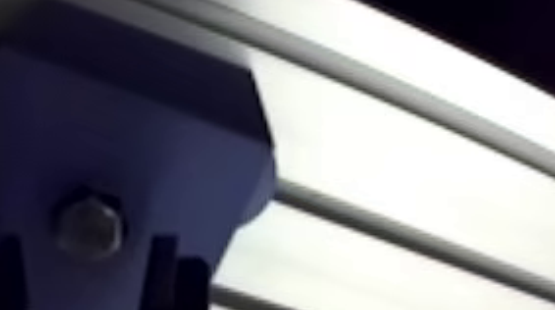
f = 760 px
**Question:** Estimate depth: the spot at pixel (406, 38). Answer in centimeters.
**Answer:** I'd estimate 25.8 centimeters.

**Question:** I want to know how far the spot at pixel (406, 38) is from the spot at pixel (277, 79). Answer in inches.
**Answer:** roughly 1.9 inches

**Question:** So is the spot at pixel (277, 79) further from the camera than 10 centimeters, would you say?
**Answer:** yes

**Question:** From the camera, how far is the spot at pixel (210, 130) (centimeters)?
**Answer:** The camera is 18.9 centimeters from the spot at pixel (210, 130).

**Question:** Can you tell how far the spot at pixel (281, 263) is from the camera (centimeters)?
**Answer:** 28.6 centimeters or so.

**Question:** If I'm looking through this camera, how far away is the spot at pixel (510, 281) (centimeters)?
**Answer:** It's roughly 30.8 centimeters from the lens.

